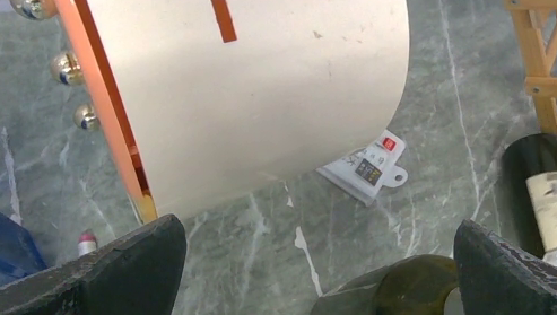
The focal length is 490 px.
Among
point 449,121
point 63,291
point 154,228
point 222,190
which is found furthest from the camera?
point 449,121

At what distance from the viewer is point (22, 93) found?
0.465 meters

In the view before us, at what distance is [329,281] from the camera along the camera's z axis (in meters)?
0.443

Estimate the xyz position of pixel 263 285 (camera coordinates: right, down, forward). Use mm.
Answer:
(-12, 113, 434)

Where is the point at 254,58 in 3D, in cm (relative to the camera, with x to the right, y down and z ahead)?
(-1.1, -5.0, 24.9)

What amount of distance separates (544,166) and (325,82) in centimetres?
28.1

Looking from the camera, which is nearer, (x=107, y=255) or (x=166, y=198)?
(x=107, y=255)

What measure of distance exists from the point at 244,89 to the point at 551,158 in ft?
1.091

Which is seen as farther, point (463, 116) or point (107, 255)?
point (463, 116)

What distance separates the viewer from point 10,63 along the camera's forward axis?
0.473 meters

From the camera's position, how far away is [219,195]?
1.000ft

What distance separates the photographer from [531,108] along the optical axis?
548 millimetres

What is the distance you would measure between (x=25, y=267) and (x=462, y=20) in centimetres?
51.7

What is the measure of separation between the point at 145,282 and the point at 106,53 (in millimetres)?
133

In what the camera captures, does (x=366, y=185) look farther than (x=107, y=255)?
Yes

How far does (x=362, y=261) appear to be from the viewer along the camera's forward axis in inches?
17.91

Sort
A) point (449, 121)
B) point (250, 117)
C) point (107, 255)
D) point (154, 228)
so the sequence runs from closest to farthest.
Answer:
point (107, 255) < point (154, 228) < point (250, 117) < point (449, 121)

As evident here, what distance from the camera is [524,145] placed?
45.2 cm

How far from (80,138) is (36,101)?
52mm

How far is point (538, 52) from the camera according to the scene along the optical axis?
1.404ft

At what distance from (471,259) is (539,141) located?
37.8 cm

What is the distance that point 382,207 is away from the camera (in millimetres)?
477

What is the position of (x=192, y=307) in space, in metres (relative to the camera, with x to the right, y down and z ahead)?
(-0.071, 0.127, 0.420)
